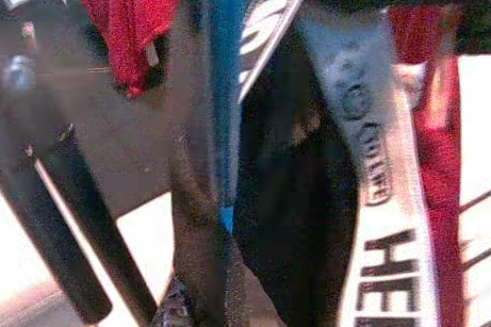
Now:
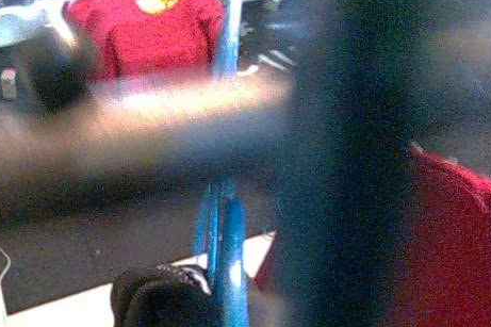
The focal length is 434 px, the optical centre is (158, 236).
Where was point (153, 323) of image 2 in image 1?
on the gripper
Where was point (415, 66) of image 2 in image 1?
out of view
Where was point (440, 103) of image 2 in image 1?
out of view
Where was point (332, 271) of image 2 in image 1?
on the gripper
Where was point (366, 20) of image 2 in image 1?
out of view
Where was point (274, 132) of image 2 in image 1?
out of view
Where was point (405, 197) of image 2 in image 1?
on the gripper
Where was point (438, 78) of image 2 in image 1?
out of view
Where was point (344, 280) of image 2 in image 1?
on the gripper
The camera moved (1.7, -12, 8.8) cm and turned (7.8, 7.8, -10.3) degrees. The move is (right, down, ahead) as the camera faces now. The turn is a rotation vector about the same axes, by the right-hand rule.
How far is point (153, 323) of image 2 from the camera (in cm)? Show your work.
Match in image 1: it moves with the camera, so can't triangulate
Depth by eye ≈ 9.2 cm
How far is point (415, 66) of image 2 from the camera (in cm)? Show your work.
Match in image 1: out of view, so can't triangulate
Depth by eye ≈ 5.1 cm
